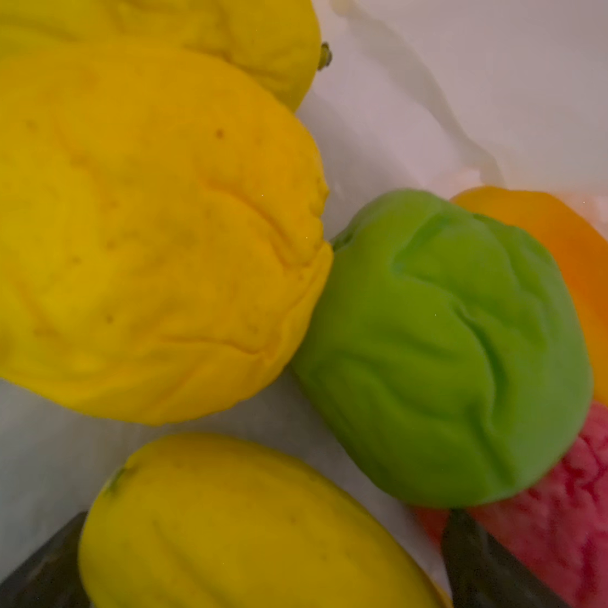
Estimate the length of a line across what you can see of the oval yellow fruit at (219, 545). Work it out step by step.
True span: about 6.7 cm
Endpoints: (80, 545), (399, 545)
Span in pixels = 399 - 80 = 319 px
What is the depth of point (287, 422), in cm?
12.1
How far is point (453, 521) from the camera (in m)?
0.088
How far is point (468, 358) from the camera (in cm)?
7.2
